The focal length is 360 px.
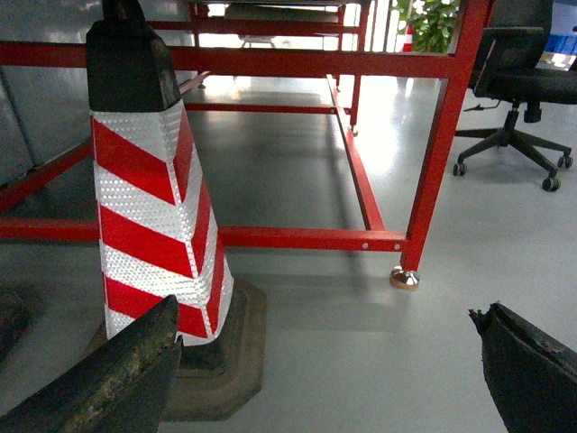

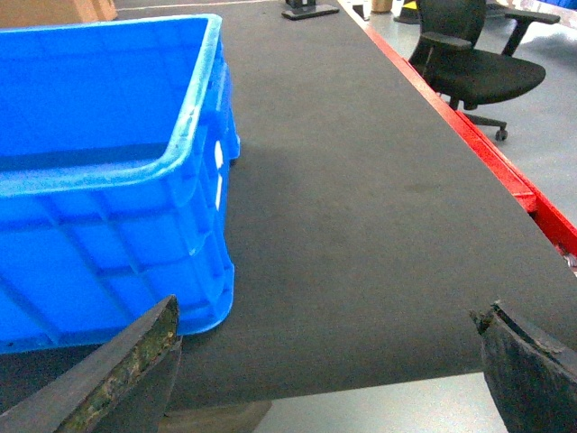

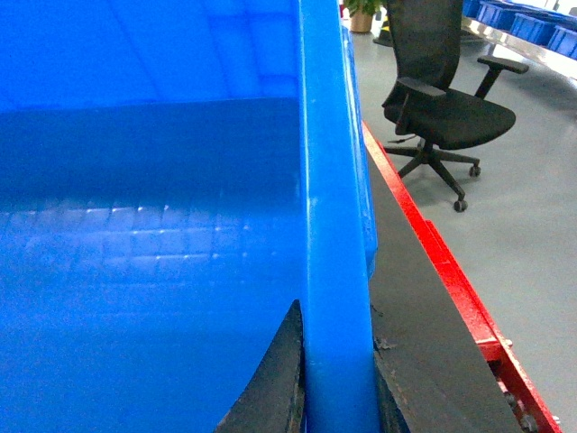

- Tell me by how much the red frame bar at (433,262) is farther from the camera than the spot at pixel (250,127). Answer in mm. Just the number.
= 226
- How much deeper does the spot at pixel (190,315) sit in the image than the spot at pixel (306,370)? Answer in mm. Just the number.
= 166
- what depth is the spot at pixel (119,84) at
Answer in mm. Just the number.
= 297
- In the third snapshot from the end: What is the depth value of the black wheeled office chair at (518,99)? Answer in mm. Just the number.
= 1536
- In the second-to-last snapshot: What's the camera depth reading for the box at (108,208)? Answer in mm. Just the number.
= 203
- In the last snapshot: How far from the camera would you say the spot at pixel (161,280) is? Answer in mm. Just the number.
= 256
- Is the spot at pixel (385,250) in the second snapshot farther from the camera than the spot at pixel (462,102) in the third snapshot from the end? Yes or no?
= No
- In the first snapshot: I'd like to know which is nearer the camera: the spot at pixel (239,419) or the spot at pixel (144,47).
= spot at pixel (144,47)
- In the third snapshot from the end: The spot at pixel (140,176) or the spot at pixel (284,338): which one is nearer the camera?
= spot at pixel (140,176)
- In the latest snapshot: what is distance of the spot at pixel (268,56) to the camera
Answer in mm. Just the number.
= 267
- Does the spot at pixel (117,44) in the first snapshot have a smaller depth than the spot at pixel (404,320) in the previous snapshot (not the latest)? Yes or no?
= No
